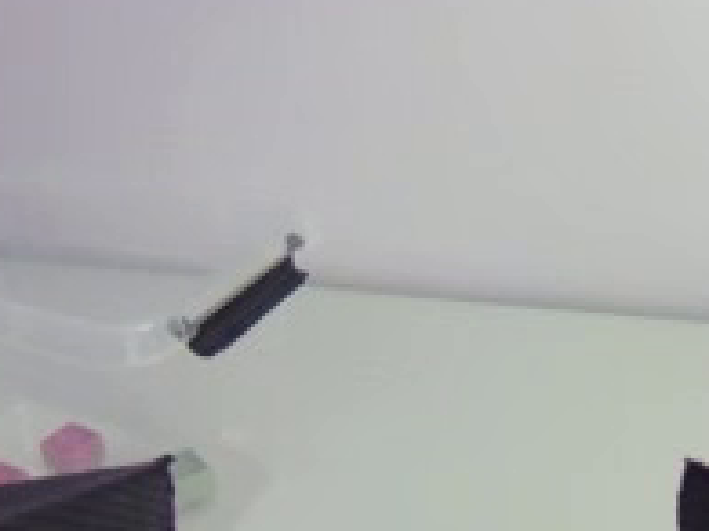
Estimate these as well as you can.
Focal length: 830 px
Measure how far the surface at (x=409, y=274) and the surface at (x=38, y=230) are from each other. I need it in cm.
Around 35.9 cm, point to point.
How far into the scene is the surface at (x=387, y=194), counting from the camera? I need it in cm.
Its depth is about 76.8 cm.
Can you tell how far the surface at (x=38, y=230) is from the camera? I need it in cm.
It's 58.4 cm away.
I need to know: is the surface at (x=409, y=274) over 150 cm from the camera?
No
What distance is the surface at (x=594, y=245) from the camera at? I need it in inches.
Looks like 29.3 in.
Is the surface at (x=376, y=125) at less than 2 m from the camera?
Yes
